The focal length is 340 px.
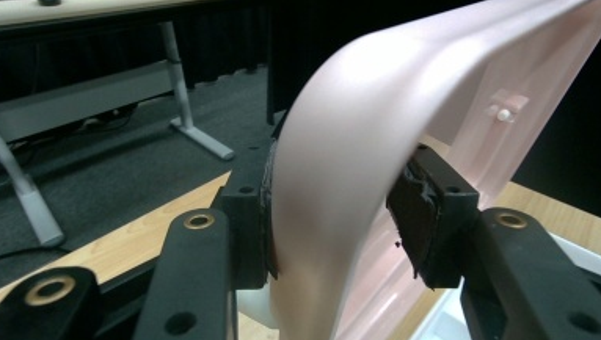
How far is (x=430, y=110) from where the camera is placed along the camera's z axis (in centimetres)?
6.5

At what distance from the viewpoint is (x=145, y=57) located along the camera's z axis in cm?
195.5

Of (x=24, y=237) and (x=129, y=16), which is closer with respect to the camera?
(x=129, y=16)

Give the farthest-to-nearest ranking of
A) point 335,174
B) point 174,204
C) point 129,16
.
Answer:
1. point 129,16
2. point 174,204
3. point 335,174

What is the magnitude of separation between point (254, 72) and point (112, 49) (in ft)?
3.465

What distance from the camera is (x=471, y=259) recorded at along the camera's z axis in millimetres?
78

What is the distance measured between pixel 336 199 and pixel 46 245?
4.919 ft

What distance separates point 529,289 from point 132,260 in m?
0.398

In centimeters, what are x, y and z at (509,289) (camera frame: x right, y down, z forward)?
(3.7, 2.1, 5.9)

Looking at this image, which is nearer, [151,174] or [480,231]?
[480,231]

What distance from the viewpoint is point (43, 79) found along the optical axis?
1639 millimetres

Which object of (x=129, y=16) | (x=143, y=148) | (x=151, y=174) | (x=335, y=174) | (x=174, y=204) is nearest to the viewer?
(x=335, y=174)

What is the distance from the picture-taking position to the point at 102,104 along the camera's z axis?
154.9 centimetres

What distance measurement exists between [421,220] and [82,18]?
1122 mm

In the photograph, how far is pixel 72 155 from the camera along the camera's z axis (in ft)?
5.595

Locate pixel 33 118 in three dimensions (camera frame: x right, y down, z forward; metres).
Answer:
(-1.050, -0.203, 1.367)

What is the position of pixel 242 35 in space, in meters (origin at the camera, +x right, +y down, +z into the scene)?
(-0.416, -0.970, 2.476)

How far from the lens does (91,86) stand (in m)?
1.478

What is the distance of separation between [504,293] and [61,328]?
74 mm

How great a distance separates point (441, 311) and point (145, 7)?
1114 mm

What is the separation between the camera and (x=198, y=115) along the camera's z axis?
6.775 feet

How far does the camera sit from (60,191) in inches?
58.67

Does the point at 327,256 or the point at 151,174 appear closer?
the point at 327,256
